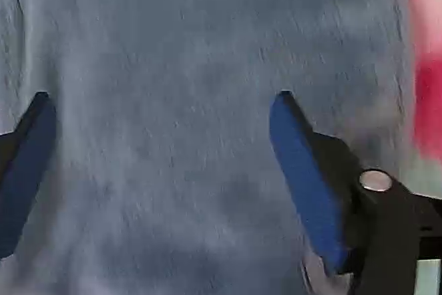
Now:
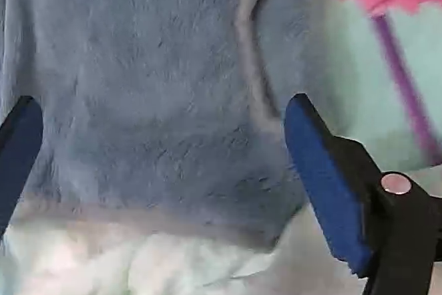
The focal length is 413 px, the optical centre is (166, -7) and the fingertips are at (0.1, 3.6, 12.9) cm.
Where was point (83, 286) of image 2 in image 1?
out of view
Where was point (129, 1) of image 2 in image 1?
[195, 117]
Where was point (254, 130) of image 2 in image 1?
[320, 294]
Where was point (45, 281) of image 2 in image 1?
out of view
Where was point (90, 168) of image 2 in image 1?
[121, 294]
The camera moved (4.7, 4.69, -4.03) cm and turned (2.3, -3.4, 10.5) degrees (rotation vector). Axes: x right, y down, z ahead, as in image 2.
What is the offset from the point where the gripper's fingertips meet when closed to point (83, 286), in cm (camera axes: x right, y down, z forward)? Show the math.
In image 1: out of view, so can't triangulate
Depth ≈ 14.7 cm
Right of the camera ≈ -3.7 cm
Down from the camera ≈ 13.0 cm
Offset = (right, down, depth) - fingertips = (-3.7, 13.0, 14.7) - (0.1, 3.6, 12.9) = (-3.8, 9.4, 1.8) cm
Between the fingers? no
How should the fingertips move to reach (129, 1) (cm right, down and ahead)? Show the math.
In image 1: (195, 117)
Lens distortion: small
With the camera's turn undone = (195, 117) rotated by (-2.3, 3.4, -10.5) degrees = (244, 126)
Shift in y = 126 - 1 = 125 px
Pixels from centre = 126 - (-7) = 133 px
Depth = (focal length * move down - pixels from centre * move ahead) / shift = (413 * 4.69 - 133 * (-4.03)) / 125 = (1936.97 - (-535.99)) / 125 = 2472.96 / 125 = 19.8 cm
Right of the camera = (x - centre x) * depth / focal length = (129 - 166) * 19.8 / 413 = -1.8 cm
Down from the camera = (y - centre y) * depth / focal length = (1 - (-7)) * 19.8 / 413 = 0.4 cm
Offset = (right, down, depth) - fingertips = (-1.8, 0.4, 19.8) - (0.1, 3.6, 12.9) = (-1.9, -3.2, 6.9) cm
Between the fingers? no
